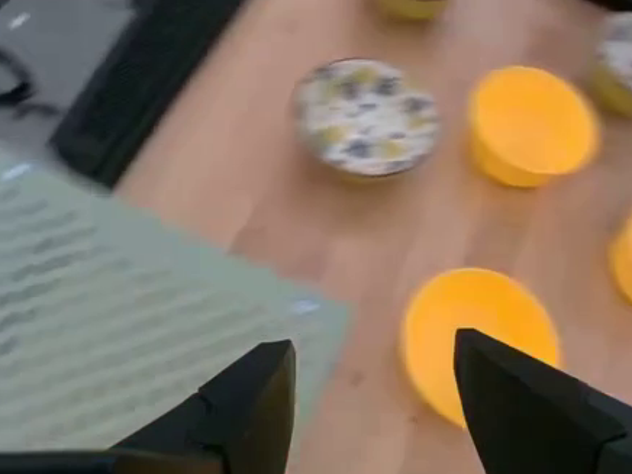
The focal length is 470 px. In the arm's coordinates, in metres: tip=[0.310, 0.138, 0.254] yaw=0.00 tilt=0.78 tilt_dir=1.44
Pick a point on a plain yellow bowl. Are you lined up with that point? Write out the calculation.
Plain yellow bowl: at (531, 113)
Spot straight below the gripper: (297, 435)
Gap right in the image ≈ 0.220 m
Gap up in the image ≈ 0.296 m
Image right, in the arm's axes = (cos(yaw), sin(yaw)) = (cos(0.00), sin(0.00)) = (1.000, 0.000)
Image up, in the arm's axes = (-sin(yaw), cos(yaw)) = (0.000, 1.000)
Move = gap right * image right + gap up * image up = 0.220 * (1.000, 0.000) + 0.296 * (0.000, 1.000) = (0.220, 0.296) m
Goal = tip + move = (0.310, 0.138) + (0.220, 0.296) = (0.530, 0.434) m
Length of the move = sqrt(0.220^2 + 0.296^2) = 0.369 m
Lined up (within 0.02 m)? 0.369 >= 0.02, so no
